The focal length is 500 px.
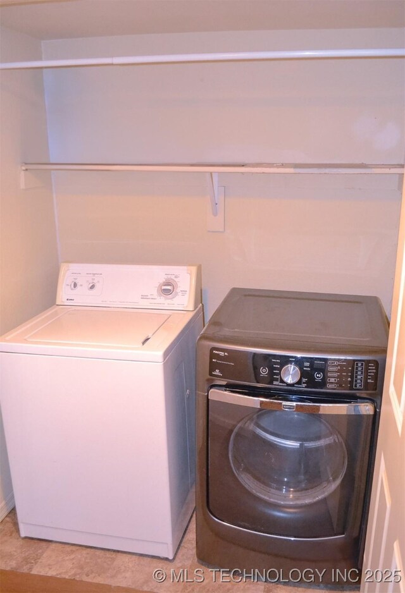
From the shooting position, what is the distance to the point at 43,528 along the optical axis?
2.02 m

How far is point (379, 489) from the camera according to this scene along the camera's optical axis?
134 cm

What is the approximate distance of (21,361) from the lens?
1.79 metres

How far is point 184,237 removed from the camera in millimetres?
2369

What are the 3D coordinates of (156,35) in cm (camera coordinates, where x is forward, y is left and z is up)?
(215, 20, 114)

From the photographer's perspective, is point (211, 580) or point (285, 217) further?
point (285, 217)

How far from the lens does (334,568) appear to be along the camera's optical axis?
1762 mm

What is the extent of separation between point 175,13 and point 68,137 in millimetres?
832

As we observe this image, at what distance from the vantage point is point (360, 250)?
2199 millimetres

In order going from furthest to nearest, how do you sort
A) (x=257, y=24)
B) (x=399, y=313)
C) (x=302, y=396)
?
(x=257, y=24) > (x=302, y=396) > (x=399, y=313)

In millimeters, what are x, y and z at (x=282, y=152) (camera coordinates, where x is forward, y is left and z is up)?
(2172, -351, 634)

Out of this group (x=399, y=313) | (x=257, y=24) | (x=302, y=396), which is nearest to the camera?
(x=399, y=313)

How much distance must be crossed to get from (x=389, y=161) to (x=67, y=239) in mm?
1557

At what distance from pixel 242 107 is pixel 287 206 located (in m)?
0.47

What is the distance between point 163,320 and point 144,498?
681mm

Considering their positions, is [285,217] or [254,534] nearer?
[254,534]

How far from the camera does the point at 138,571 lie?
1.89 meters

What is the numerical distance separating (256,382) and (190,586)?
2.78 feet

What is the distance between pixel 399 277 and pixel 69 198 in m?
1.74

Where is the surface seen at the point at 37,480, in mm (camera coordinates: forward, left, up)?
(1935, 646, -718)

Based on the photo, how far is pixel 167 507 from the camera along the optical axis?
1.84 meters

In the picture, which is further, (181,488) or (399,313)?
(181,488)

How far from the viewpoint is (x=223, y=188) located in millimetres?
2266
